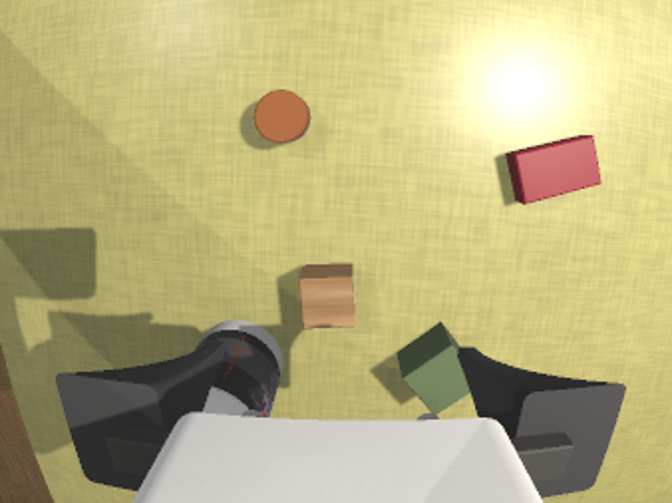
Going straight from the cylinder at [281, 116] to the cube at [434, 368] covers 0.158 m.
The estimated depth of the block at [327, 295] from the camera is 0.234 m.
From the lens, the cylinder at [281, 116] is about 0.218 m away.
As far as I can tell, the cube at [434, 368] is 0.237 m from the camera.
The spot at pixel [509, 78] is at a depth of 0.229 m.
